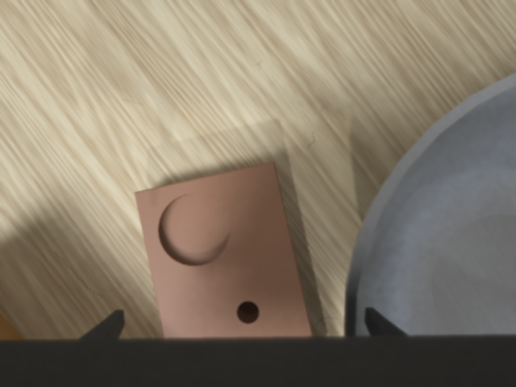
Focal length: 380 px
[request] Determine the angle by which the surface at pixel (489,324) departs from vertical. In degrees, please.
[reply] 90
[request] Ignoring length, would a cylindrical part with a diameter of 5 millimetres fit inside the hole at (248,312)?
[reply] yes
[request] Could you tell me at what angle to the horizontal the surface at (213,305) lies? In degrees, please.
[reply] 0
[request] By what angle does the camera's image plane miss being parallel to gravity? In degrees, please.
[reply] 87
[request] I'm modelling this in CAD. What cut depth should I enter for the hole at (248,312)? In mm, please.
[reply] 12
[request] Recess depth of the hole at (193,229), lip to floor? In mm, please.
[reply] 3
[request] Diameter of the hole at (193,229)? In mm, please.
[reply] 27
